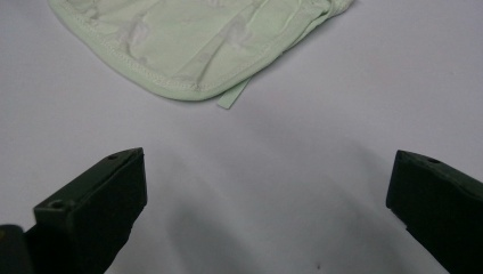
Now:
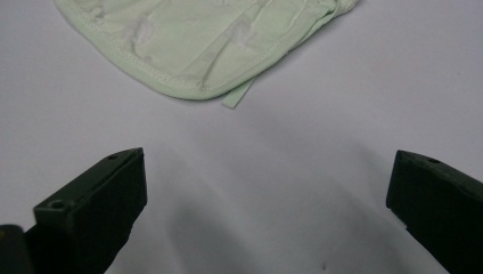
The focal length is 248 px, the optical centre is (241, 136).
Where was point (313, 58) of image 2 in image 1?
[308, 59]
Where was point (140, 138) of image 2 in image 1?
[137, 139]
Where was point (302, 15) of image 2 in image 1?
[296, 16]
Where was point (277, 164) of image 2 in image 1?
[272, 165]
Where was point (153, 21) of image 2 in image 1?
[148, 22]
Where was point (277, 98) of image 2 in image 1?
[272, 99]
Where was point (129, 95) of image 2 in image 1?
[124, 96]
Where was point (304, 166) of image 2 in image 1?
[299, 166]
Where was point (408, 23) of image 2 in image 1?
[401, 23]
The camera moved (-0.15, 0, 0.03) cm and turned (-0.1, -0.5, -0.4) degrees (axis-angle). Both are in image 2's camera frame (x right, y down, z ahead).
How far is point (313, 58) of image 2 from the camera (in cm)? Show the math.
In image 1: (308, 59)
Lens distortion: small
Without the rotation = (308, 59) rotated by (0.1, 0.5, 0.4) degrees = (311, 59)
Parallax in x = 311 - 313 = -2 px, too small to triangulate
Estimated depth ≈ 14.8 cm
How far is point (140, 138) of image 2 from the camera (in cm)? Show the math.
In image 1: (137, 139)
Lens distortion: small
Without the rotation = (137, 139) rotated by (0.1, 0.5, 0.4) degrees = (140, 138)
Parallax in x = 140 - 140 = 0 px, too small to triangulate
Estimated depth ≈ 12.6 cm
